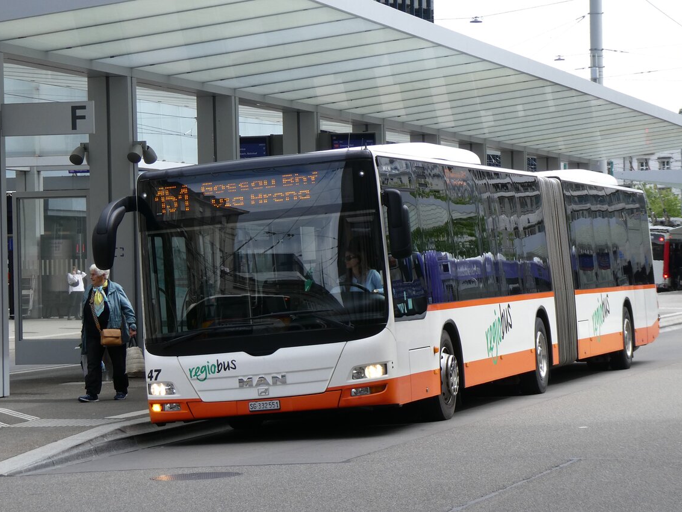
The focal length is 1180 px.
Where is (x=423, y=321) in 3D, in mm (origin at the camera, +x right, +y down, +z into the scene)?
(803, 642, 11481)

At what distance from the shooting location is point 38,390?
15770mm

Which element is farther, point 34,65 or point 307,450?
point 34,65

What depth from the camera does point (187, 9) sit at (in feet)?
46.7

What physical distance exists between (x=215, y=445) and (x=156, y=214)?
229 cm

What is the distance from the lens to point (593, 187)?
722 inches

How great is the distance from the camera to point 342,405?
34.8ft

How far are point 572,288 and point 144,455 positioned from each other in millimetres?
7967

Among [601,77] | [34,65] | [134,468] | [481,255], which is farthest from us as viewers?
[601,77]

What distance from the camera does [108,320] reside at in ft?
46.9

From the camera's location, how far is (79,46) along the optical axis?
51.8ft

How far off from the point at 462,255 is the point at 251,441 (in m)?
3.18

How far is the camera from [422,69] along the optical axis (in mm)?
19319

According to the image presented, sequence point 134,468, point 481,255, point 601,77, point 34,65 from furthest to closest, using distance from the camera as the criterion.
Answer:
1. point 601,77
2. point 34,65
3. point 481,255
4. point 134,468

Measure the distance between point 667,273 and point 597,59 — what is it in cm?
2957

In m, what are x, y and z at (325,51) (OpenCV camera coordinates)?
(-0.23, -3.00, 17.33)

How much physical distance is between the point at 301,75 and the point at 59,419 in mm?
8264

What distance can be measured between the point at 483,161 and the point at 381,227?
17424mm

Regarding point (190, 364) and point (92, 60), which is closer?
point (190, 364)

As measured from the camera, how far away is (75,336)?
1789 cm

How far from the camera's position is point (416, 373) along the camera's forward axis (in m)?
11.3

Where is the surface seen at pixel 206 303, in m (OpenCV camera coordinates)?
(-1.26, 0.44, 11.02)
